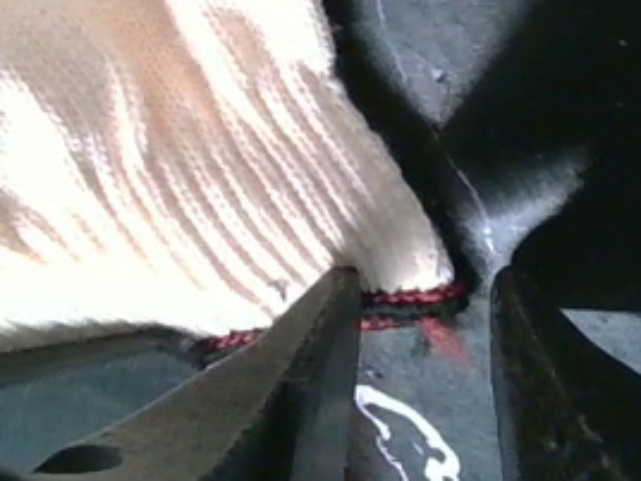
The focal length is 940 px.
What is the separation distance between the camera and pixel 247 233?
0.144m

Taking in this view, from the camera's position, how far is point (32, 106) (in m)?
0.133

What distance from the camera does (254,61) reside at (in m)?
0.134

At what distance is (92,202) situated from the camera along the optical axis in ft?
0.457

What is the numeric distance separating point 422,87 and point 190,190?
37mm

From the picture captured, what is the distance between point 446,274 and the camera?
153 millimetres

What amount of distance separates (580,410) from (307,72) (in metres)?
0.069

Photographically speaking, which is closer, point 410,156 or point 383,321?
point 410,156

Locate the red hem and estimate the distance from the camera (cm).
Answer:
[393,302], 16.0 cm

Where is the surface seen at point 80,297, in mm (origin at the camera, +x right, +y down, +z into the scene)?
(-36, 8, 150)

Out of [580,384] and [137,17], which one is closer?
[580,384]

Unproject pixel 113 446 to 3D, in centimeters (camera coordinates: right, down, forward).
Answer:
(-1.7, 1.7, 8.1)

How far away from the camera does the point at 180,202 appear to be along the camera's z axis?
14.1cm

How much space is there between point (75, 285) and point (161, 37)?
41 mm

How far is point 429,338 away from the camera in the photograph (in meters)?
0.169

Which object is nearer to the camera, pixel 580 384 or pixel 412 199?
pixel 580 384

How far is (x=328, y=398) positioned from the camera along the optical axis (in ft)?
0.374
